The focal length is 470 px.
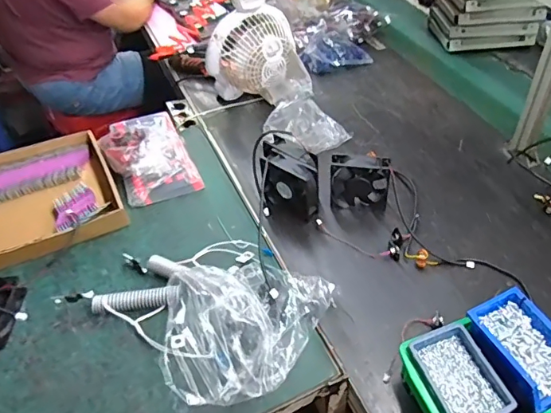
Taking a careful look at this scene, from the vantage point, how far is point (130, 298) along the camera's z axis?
827 mm

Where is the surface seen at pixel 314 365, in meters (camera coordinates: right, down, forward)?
(0.063, 0.251, 0.735)

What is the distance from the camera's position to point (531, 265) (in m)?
0.84

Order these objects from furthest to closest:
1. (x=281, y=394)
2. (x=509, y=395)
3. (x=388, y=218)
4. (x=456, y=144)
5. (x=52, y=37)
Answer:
(x=52, y=37) > (x=456, y=144) > (x=388, y=218) > (x=281, y=394) > (x=509, y=395)

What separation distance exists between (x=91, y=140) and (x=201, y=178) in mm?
289

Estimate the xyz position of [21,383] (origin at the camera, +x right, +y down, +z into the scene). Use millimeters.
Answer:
(-375, 268, 768)

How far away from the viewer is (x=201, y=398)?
26.86 inches

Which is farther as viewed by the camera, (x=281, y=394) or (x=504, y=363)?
(x=281, y=394)

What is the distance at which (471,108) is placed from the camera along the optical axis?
122.4 centimetres

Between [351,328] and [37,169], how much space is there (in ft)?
2.52

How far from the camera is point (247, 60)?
46.43 inches

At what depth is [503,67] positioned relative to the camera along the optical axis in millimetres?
1358

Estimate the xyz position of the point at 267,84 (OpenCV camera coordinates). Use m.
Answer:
(-0.016, -0.315, 1.232)

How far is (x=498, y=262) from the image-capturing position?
0.86m

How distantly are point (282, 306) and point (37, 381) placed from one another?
1.254 ft

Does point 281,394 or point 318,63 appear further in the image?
point 318,63

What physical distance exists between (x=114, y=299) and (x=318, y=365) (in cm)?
35.7

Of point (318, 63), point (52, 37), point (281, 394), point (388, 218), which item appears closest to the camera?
point (281, 394)

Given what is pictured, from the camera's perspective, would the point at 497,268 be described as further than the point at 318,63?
No

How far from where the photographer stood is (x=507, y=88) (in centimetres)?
125.5

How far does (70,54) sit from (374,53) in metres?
0.97

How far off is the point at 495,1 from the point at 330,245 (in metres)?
1.03

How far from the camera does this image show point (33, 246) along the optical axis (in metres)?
0.94
